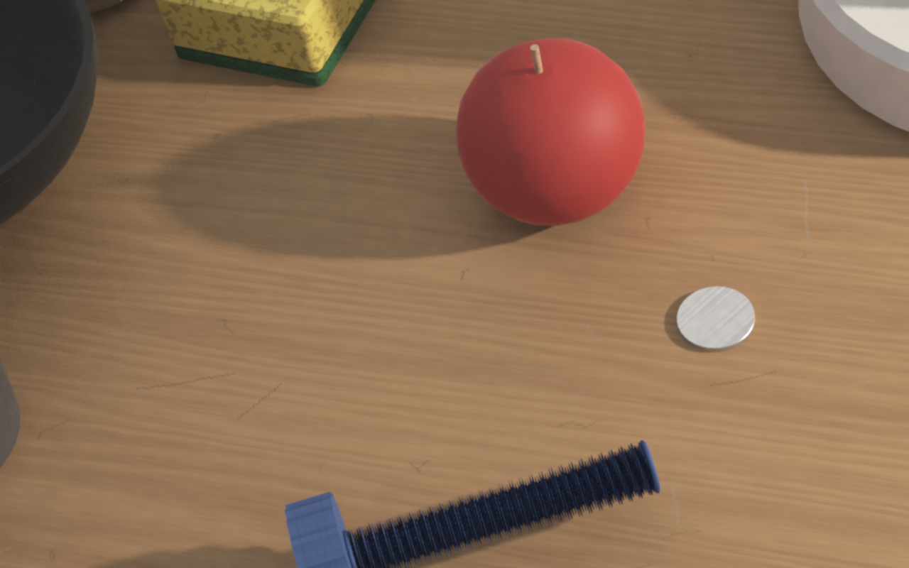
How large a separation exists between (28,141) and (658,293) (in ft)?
0.770

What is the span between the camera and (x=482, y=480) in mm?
571

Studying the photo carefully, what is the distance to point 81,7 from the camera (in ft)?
2.164

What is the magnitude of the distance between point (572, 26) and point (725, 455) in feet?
0.616

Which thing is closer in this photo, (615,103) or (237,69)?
(615,103)

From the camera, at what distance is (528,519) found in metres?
0.537

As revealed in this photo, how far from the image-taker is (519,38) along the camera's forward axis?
68.3 cm

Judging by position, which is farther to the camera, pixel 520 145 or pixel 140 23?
pixel 140 23

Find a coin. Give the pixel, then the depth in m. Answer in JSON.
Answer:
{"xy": [716, 319], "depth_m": 0.591}

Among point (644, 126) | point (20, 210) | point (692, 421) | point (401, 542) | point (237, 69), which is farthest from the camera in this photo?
point (237, 69)

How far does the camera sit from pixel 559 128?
1.923ft

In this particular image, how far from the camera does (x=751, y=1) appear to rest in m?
0.675

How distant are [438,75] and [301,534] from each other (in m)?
0.211

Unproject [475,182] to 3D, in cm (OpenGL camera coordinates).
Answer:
(0.7, 3.2, -60.8)

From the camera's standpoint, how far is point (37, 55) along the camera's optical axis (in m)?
0.696

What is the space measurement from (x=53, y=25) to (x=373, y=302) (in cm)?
16.6

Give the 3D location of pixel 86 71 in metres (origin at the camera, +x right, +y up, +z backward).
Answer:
(-0.121, 0.070, -0.639)

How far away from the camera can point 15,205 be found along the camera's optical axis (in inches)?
25.00
